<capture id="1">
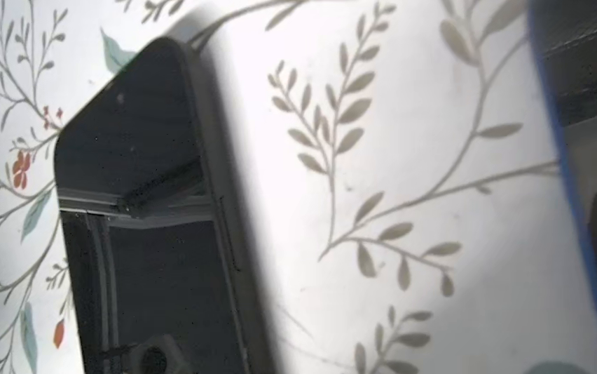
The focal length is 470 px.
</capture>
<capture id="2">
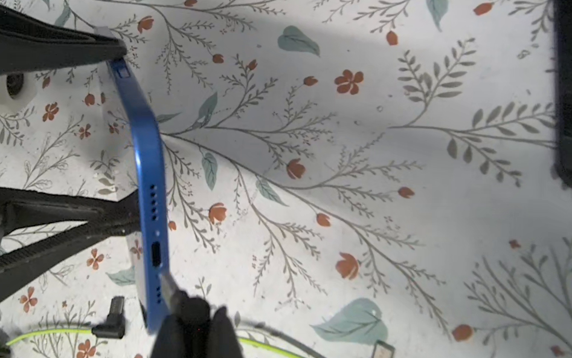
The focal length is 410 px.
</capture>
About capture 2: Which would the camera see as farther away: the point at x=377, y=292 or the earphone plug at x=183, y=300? The point at x=377, y=292
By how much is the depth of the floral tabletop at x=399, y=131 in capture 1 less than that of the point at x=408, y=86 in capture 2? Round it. 15 cm
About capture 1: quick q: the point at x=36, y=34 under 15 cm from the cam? No
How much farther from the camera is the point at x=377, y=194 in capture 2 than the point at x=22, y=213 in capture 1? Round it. 4 cm
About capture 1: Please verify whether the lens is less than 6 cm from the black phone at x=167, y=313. No
